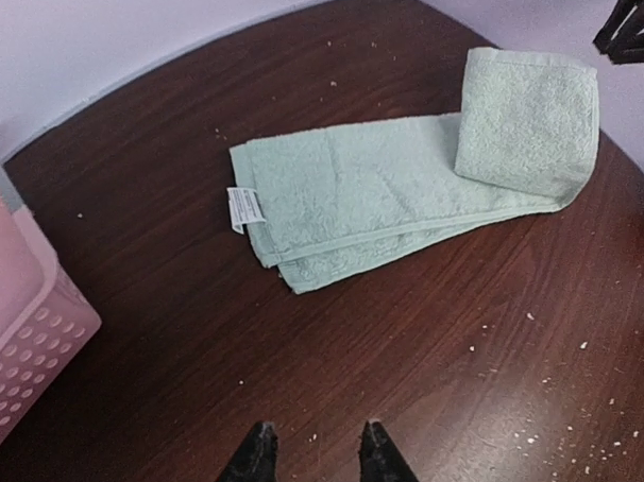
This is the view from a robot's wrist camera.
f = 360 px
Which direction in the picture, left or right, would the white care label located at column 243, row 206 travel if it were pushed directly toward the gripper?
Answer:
right
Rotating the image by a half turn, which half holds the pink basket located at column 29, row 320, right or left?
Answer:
right
